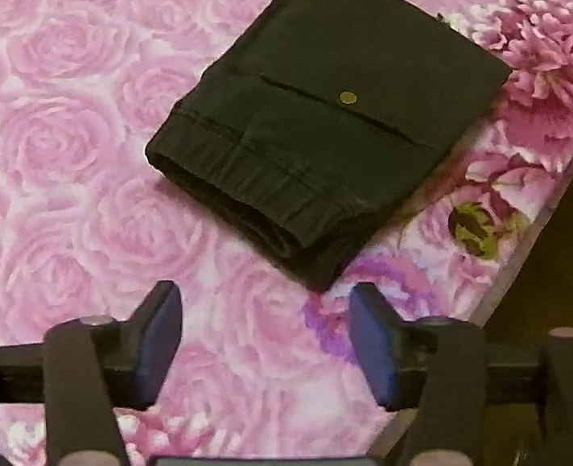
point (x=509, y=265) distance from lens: 0.534 m
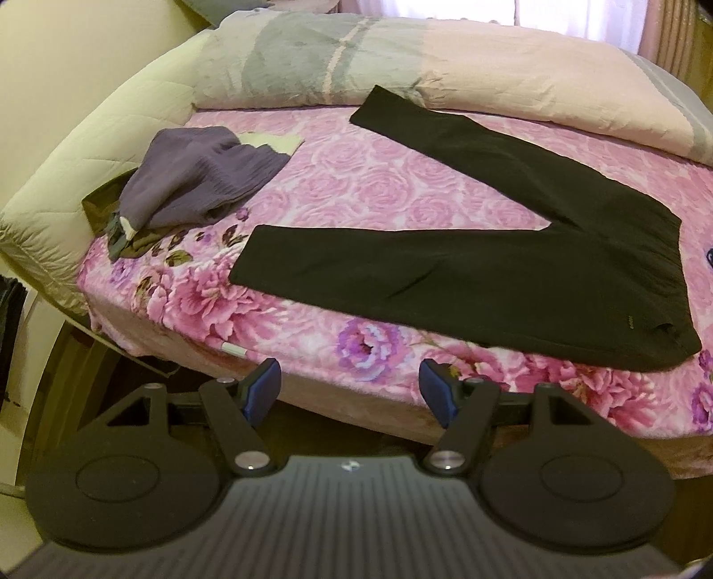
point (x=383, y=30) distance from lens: 0.958 m
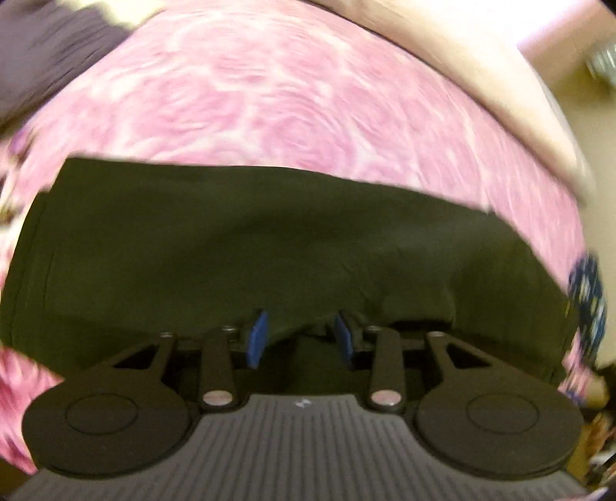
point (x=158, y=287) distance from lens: 0.171 m
